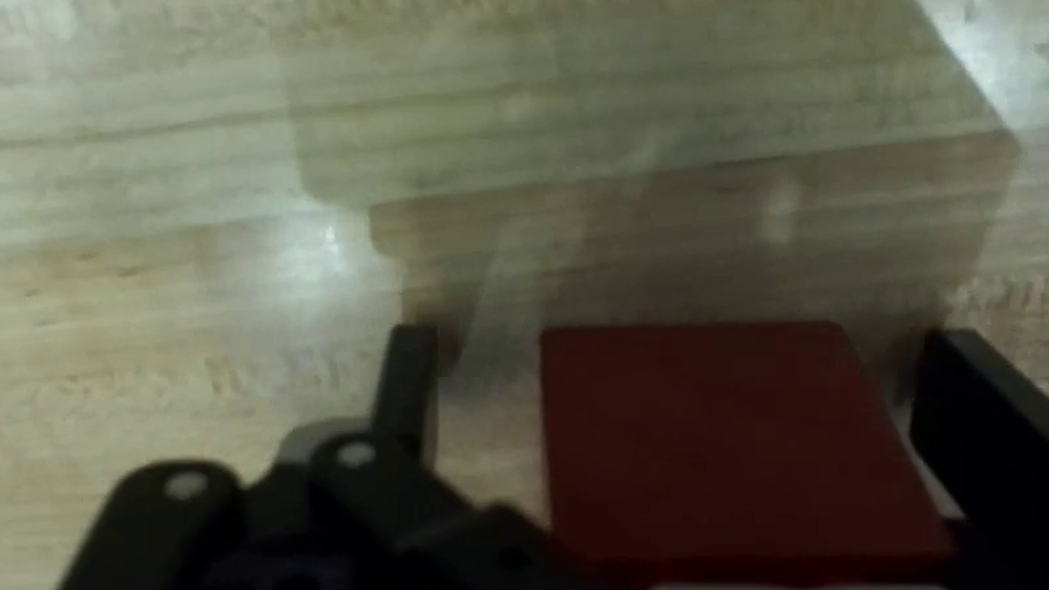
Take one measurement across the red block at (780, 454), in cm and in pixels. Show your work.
Physical span ≈ 5.0 cm
Edges: (544, 460), (909, 452)
Span in the image = √((909 − 544)² + (460 − 452)²) = 365 px
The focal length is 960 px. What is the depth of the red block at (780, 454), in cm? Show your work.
Distance = focal length × physical span ÷ span in the image = 960 × 5.0 ÷ 365 = 13.2 cm
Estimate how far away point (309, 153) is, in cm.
14.2
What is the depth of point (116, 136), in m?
0.141
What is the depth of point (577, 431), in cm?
13.6
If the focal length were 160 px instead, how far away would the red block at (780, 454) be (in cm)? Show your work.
Distance = focal length × physical span ÷ span in the image = 160 × 5.0 ÷ 365 = 2.2 cm
